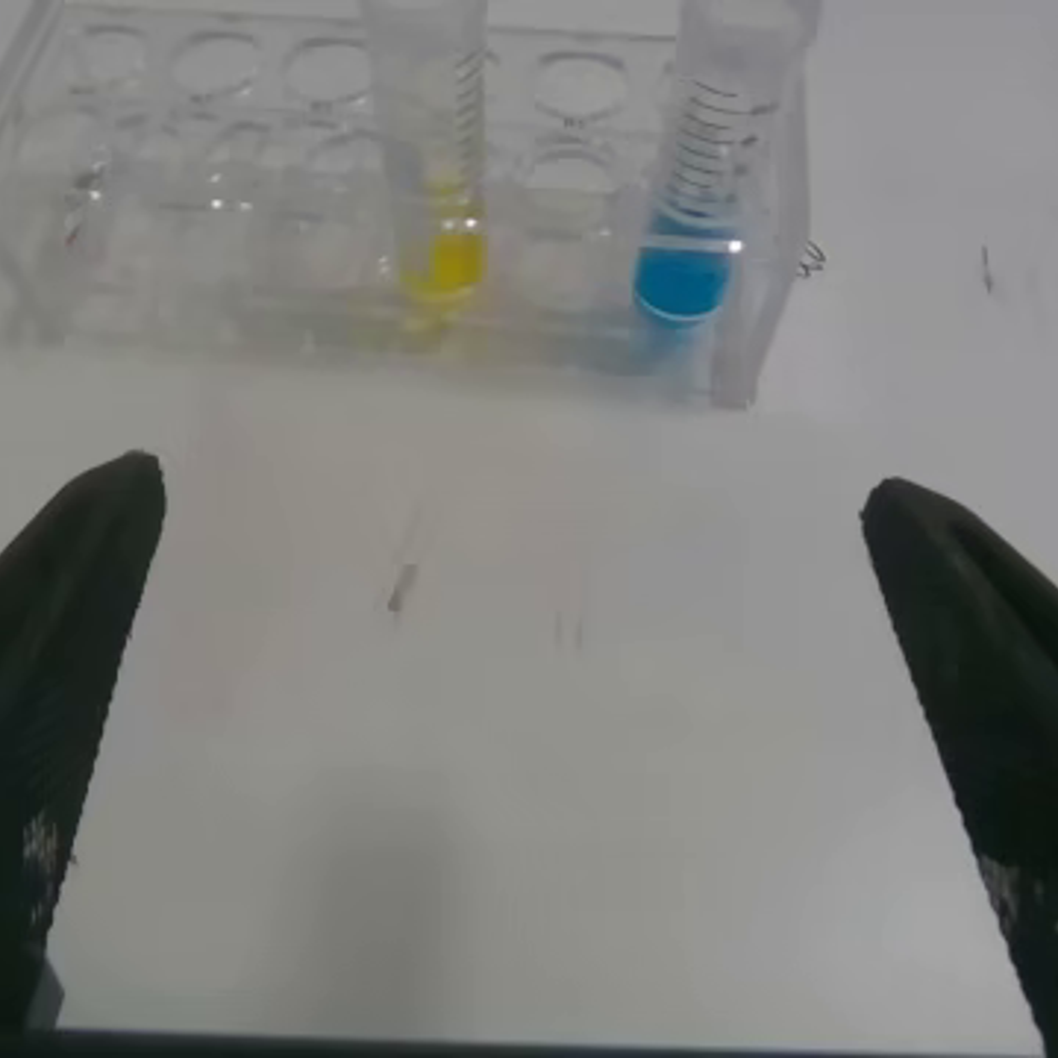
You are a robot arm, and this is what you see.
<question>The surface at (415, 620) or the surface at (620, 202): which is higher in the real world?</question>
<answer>the surface at (620, 202)</answer>
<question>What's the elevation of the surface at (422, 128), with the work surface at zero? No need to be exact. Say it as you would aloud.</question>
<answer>ninety millimetres</answer>
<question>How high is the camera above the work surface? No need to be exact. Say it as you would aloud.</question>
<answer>two hundred fifty-nine millimetres</answer>
